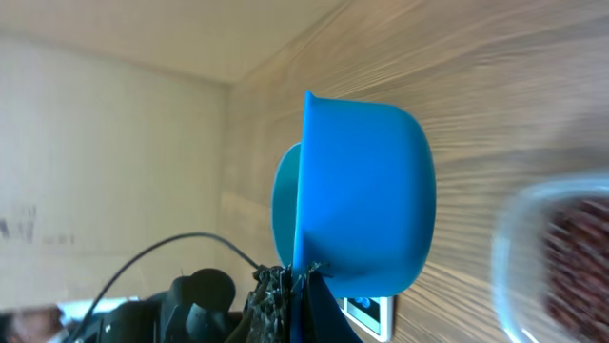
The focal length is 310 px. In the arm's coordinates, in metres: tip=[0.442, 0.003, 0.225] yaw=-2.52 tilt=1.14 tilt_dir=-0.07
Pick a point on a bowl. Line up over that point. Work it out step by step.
Bowl: at (519, 265)
Going straight down, the gripper lands at: (346, 279)
Error right in the picture ≈ -0.018 m, ignoring height (the point only appears right of the landing spot because of the viewpoint)
Error up in the picture ≈ -0.006 m, ignoring height (the point only appears above the landing spot because of the viewpoint)
Picture right, in the arm's axes = (cos(yaw), sin(yaw)) = (cos(-2.52), sin(-2.52)) = (-0.813, -0.582)
Picture up, in the arm's axes = (-sin(yaw), cos(yaw)) = (0.582, -0.813)
Move = error right × picture right + error up × picture up = -0.018 × (-0.813, -0.582) + (-0.006) × (0.582, -0.813) = (0.011, 0.015) m
Goal = tip + move = (0.442, 0.003) + (0.011, 0.015) = (0.453, 0.018) m
Length of the move = √(0.011² + 0.015²) = 0.019 m
Lined up before the move (within 0.02 m)? 0.019 < 0.02, so yes
